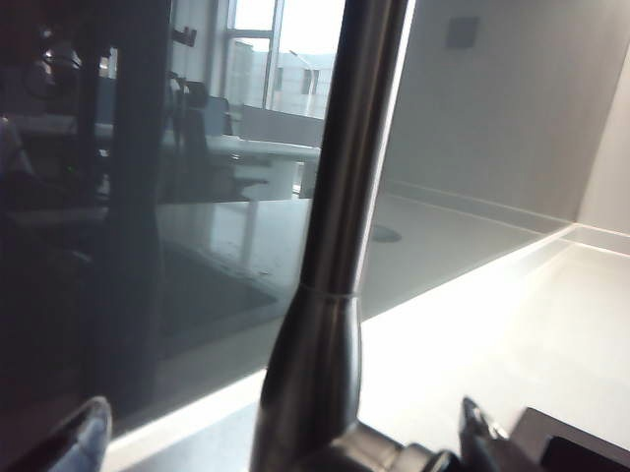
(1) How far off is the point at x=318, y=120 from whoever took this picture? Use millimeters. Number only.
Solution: 278
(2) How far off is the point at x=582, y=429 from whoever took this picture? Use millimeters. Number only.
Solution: 362
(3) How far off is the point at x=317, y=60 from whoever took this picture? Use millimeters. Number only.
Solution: 264
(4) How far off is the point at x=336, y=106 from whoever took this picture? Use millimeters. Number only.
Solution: 148
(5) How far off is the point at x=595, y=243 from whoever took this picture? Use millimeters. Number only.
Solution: 1147
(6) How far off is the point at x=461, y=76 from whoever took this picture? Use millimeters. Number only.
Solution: 431
